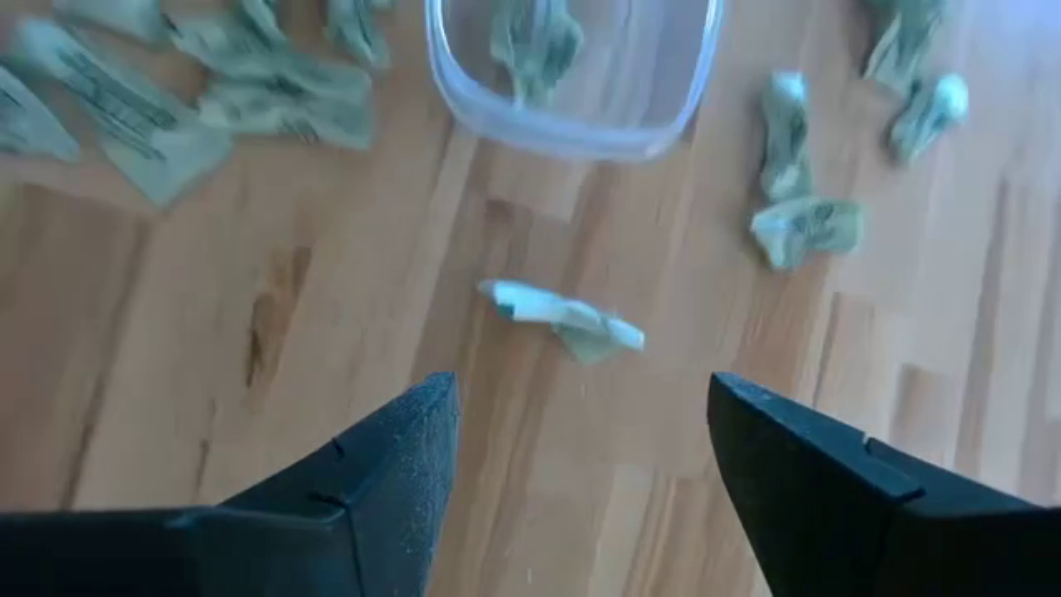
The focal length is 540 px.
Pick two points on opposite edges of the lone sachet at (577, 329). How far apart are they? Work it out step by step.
Actual size ≈ 6.7 cm
Edge pixels: (480, 290), (632, 351)
Apparent size = sqrt((632 - 480)^2 + (351 - 290)^2) = 164 px
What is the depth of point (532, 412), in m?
0.207
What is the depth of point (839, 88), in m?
0.253
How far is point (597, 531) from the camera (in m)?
0.212
